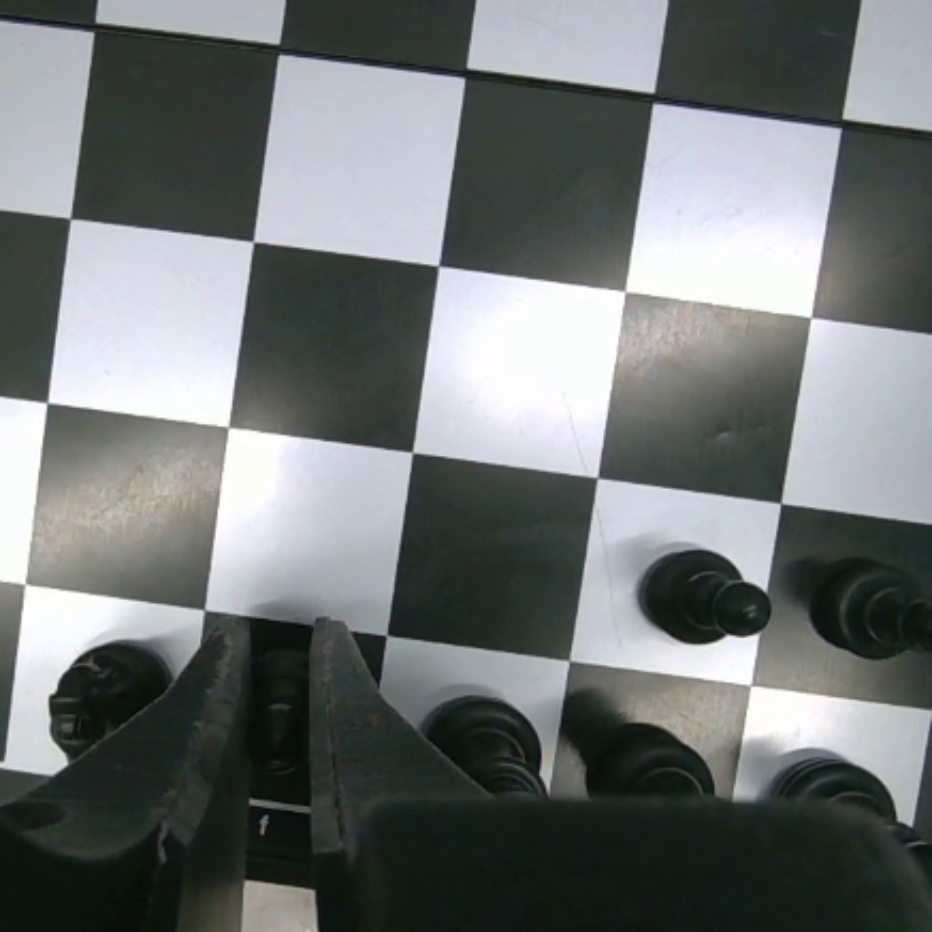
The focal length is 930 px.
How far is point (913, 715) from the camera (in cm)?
15.7
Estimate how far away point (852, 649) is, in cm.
15.3
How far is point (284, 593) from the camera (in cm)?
15.8
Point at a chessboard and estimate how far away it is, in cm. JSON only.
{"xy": [361, 310], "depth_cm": 15.6}
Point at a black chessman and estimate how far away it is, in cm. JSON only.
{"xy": [875, 617], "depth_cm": 14.8}
